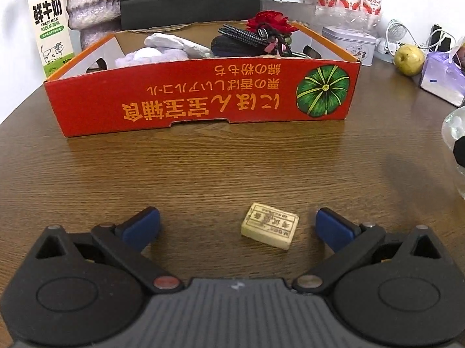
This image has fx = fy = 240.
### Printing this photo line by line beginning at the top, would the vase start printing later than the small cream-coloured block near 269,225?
no

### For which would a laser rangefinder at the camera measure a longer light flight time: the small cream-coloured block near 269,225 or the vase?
the vase

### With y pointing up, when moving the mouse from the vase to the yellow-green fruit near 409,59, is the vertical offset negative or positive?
negative

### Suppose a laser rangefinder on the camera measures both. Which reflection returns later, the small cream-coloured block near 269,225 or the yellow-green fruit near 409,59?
the yellow-green fruit

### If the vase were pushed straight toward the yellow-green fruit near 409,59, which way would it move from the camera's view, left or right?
right

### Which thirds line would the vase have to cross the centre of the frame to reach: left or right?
right

